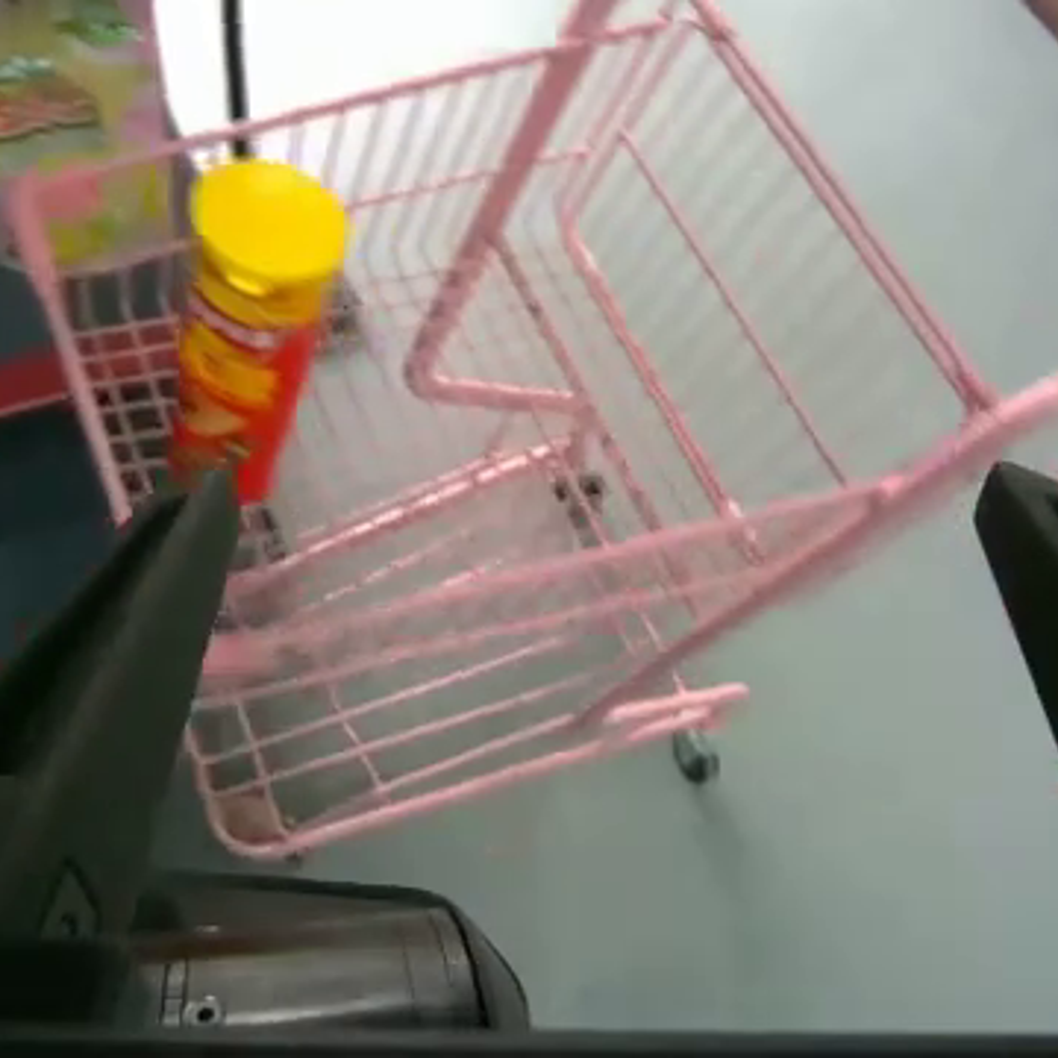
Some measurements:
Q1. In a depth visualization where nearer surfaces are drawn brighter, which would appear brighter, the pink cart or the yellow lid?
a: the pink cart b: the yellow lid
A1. b: the yellow lid

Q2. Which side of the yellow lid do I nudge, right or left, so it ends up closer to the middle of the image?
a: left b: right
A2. a: left

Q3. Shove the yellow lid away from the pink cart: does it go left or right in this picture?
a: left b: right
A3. a: left

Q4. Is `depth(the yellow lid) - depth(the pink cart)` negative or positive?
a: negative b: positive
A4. a: negative

